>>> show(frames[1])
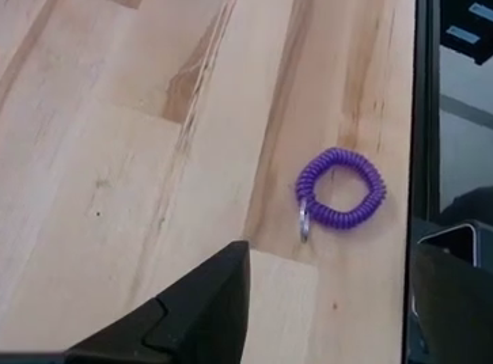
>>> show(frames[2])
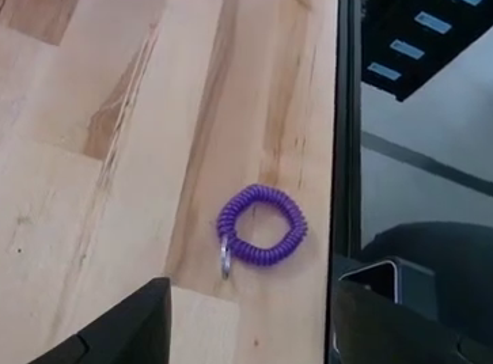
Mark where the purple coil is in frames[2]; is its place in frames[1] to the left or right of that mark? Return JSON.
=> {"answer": "right"}
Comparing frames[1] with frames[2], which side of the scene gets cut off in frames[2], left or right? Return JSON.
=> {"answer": "left"}
